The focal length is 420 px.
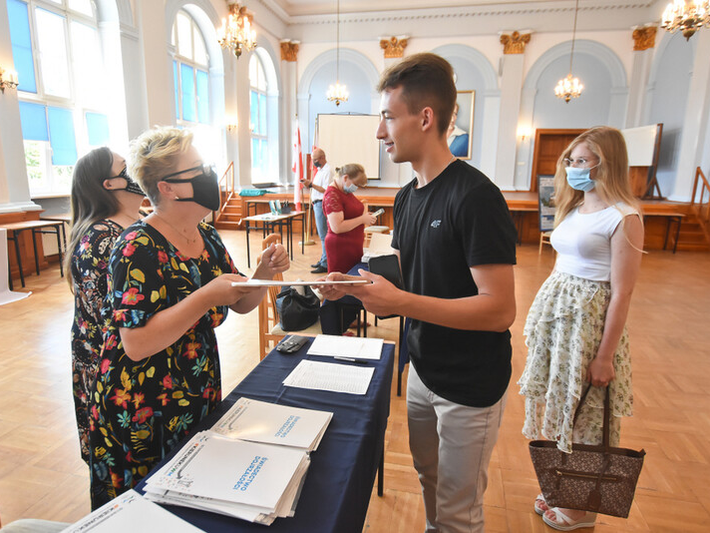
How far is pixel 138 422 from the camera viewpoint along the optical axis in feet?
3.74

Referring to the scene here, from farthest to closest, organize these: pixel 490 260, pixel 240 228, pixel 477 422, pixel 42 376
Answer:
pixel 240 228 > pixel 42 376 > pixel 477 422 > pixel 490 260

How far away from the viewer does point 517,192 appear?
39.3 feet

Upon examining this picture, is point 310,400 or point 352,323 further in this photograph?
point 352,323

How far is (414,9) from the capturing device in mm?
11727

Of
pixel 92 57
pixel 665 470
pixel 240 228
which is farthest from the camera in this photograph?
pixel 240 228

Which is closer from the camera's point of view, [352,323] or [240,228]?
[352,323]

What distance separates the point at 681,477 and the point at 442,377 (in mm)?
1825

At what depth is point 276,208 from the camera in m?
7.21

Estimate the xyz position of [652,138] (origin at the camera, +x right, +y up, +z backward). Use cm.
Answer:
(682, 294, -984)

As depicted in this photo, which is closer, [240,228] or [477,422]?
[477,422]

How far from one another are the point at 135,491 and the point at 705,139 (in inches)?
463

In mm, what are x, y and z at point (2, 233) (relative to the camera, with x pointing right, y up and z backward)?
(-4042, 382, -4753)

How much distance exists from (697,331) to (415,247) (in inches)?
174

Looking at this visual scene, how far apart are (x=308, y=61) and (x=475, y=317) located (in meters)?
13.5

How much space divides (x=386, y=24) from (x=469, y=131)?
3833 millimetres

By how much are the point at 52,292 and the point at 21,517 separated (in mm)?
4122

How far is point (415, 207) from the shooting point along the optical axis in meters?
1.30

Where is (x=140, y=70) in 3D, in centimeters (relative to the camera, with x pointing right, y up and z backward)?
(-399, 363, -775)

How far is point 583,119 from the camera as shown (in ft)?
38.4

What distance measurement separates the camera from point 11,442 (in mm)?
2307

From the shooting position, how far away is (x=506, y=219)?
112cm

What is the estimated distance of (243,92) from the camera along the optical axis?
36.5 feet
